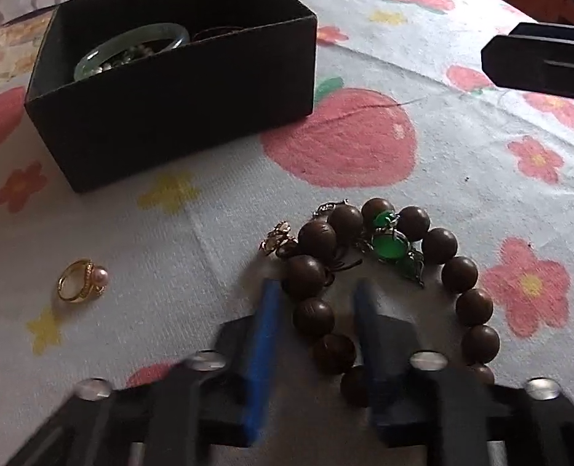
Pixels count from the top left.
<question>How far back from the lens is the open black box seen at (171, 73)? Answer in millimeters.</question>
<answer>It's roughly 135 millimeters from the lens.</answer>
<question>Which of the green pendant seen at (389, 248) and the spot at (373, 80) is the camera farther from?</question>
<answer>The spot at (373, 80), by depth.</answer>
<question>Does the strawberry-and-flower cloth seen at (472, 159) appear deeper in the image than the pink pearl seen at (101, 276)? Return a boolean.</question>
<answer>True</answer>
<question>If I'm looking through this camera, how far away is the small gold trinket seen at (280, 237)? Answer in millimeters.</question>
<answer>I'd estimate 142 millimeters.</answer>
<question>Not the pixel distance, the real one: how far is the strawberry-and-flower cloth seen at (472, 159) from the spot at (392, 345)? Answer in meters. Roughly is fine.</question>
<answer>Somewhere around 0.12 meters.</answer>
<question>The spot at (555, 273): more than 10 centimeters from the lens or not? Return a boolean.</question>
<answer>True</answer>
